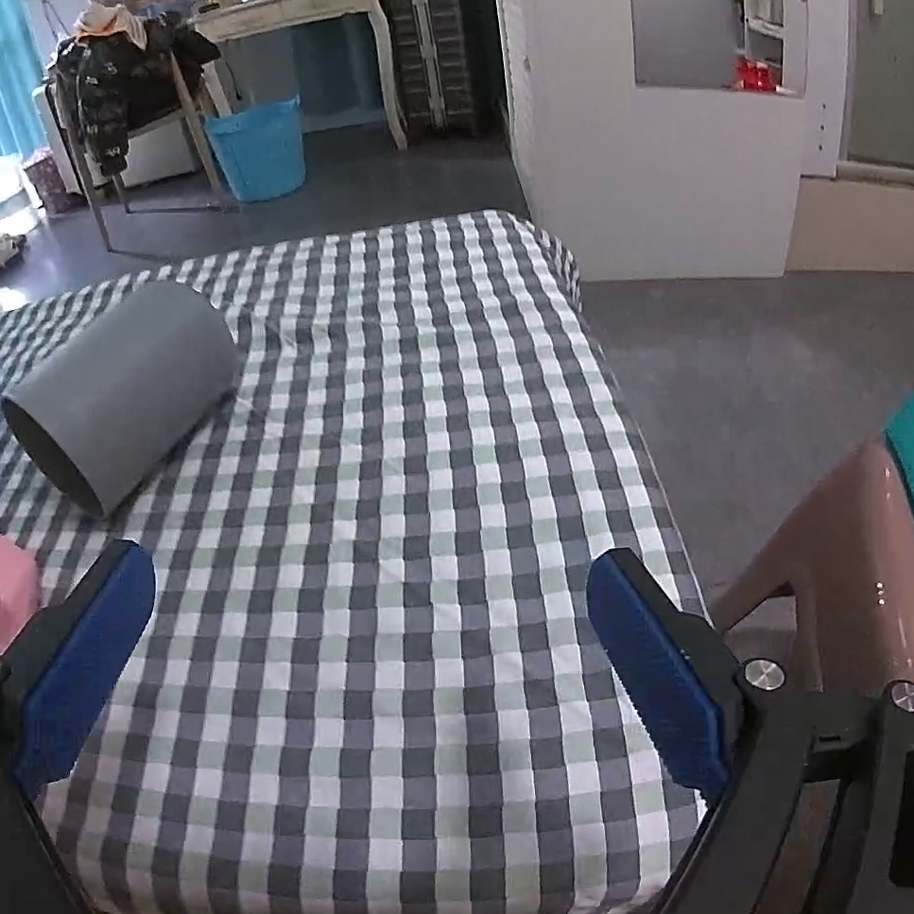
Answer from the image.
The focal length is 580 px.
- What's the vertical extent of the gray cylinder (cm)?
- About 6.7 centimetres.
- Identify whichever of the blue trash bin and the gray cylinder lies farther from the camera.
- The blue trash bin.
